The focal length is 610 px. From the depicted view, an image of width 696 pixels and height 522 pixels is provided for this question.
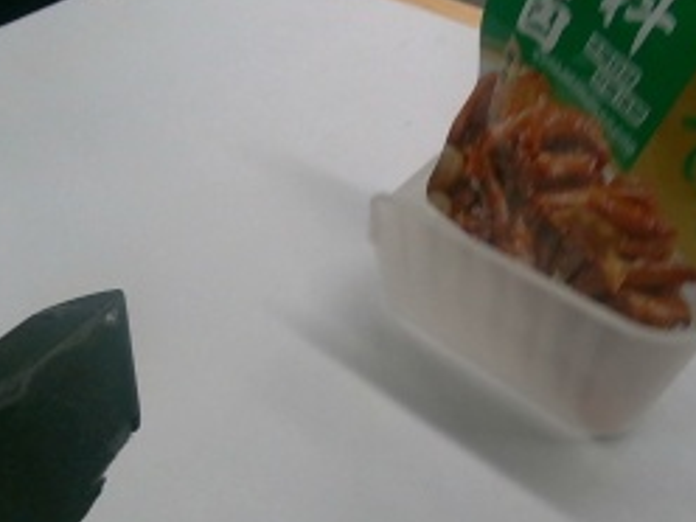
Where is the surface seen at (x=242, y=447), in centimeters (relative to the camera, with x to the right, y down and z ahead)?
(-4.5, 8.1, 26.4)

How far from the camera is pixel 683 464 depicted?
0.808ft

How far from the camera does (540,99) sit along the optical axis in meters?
0.240

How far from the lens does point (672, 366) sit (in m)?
0.201

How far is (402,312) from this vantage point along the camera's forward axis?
0.294 metres

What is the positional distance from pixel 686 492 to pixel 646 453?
2.0cm

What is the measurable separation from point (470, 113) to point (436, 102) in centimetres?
13.2

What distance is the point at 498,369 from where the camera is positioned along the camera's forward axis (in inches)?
10.50

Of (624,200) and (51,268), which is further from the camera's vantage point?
(51,268)

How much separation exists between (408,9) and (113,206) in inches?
11.37

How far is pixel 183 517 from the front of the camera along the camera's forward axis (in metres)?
0.247

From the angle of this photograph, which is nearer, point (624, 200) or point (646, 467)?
point (624, 200)

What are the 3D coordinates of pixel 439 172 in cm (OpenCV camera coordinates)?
(4.5, -4.3, 30.0)

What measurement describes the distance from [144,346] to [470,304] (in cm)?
16.1

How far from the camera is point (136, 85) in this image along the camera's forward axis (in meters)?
0.454

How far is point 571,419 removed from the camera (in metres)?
0.254

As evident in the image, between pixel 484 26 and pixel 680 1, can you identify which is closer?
pixel 680 1

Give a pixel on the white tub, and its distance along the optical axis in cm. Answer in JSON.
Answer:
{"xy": [531, 340], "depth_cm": 23.0}
